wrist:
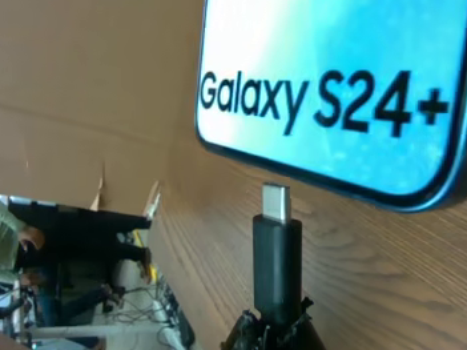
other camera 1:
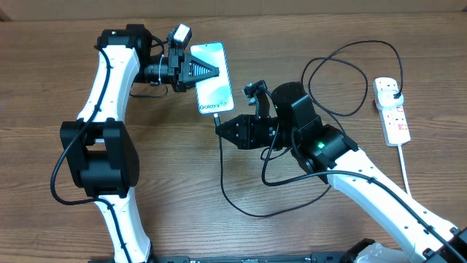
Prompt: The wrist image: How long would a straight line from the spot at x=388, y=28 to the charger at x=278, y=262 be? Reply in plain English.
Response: It comes to 0.049 metres.

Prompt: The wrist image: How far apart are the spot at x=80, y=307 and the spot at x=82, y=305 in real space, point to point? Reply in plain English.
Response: Roughly 0.024 metres in a straight line.

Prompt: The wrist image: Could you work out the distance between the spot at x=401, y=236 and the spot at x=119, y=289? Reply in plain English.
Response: Best guess: 3.504 metres.

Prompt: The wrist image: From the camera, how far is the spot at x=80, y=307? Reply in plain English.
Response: Its depth is about 3.540 metres.

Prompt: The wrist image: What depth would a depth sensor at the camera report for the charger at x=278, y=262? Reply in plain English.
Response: Depth: 0.086 metres.

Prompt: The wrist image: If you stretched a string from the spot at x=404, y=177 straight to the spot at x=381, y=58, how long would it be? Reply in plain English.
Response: Roughly 0.017 metres.

